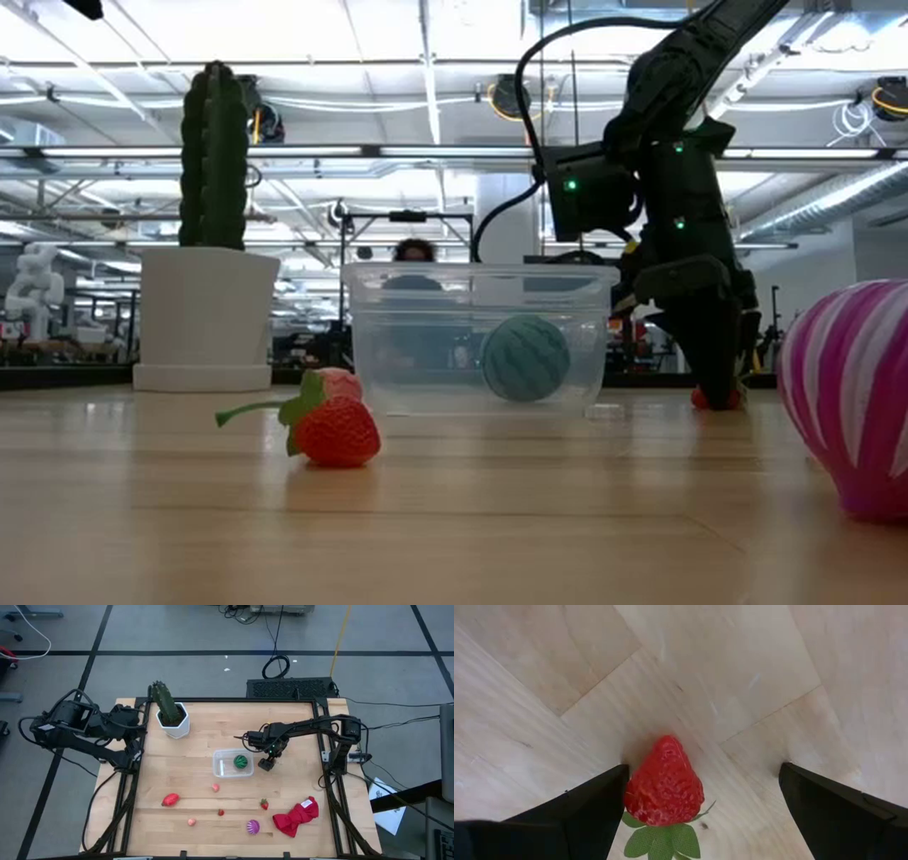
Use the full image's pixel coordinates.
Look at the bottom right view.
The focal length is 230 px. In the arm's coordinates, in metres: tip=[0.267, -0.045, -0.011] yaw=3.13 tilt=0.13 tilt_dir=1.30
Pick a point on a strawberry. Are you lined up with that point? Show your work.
Strawberry: at (664, 784)
Where the gripper would land: (704, 773)
Gap right in the image ≈ -0.016 m
Gap up in the image ≈ 0.010 m (as if seen from straight overhead; perspective puts the point's pixel below the landing spot)
Image right, in the arm's axes = (cos(yaw), sin(yaw)) = (cos(3.13), sin(3.13)) = (-1.000, 0.012)
Image up, in the arm's axes = (-sin(yaw), cos(yaw)) = (-0.012, -1.000)
Move = gap right × image right + gap up × image up = -0.016 × (-1.000, 0.012) + 0.010 × (-0.012, -1.000) = (0.016, -0.010) m
Goal = tip + move = (0.267, -0.045) + (0.016, -0.010) = (0.283, -0.055) m
Distance to move = √(0.016² + (-0.010)²) = 0.019 m
Lined up (within 0.02 m)? 0.019 < 0.02, so yes
